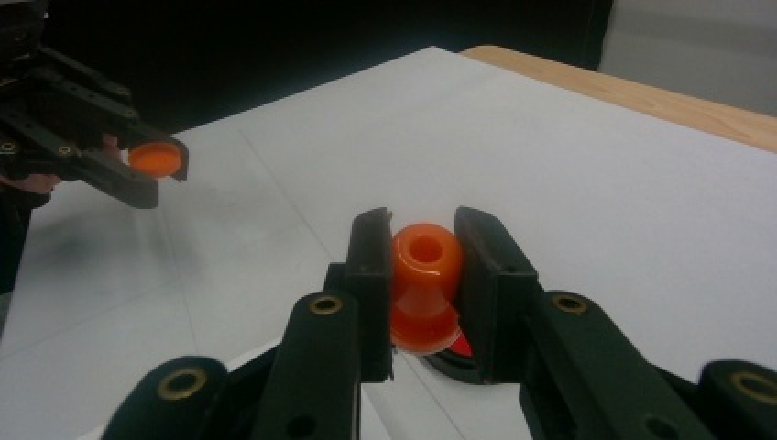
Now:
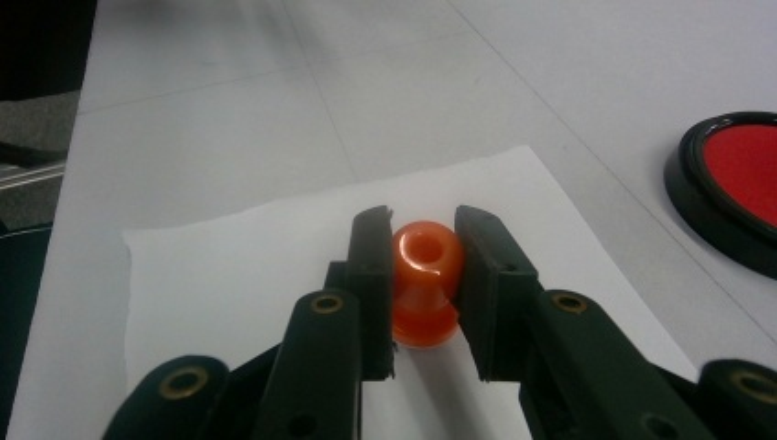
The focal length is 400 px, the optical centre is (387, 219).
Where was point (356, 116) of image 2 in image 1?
[209, 315]
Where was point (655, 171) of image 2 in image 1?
hidden
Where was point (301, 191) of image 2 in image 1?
hidden
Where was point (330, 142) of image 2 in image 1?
[188, 341]
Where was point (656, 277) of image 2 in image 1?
[395, 399]
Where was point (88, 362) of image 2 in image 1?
out of view
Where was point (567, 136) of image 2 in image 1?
hidden
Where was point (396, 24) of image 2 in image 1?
[248, 227]
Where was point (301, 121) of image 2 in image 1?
[169, 328]
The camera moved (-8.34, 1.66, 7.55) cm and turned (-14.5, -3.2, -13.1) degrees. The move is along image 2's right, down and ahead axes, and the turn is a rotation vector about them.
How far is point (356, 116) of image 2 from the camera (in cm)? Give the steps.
Same point in image 1: (209, 315)
Lens distortion: small
With the camera's turn undone = (209, 315) rotated by (14.5, 3.2, 13.1) degrees = (232, 173)
Parallax in x = 232 - 356 = -124 px
Pixels from centre = 232 - 387 = -155 px
Depth = (focal length × move right - pixels from centre × move ahead) / parallax = (400 × (-8.34) - (-155) × 7.55) / (-124) = (-3336 - (-1170.25)) / (-124) = -2165.75 / (-124) = 17.5 cm
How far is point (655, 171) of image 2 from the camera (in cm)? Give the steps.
Same point in image 1: hidden, so can't triangulate
Estimated depth ≈ 15.0 cm
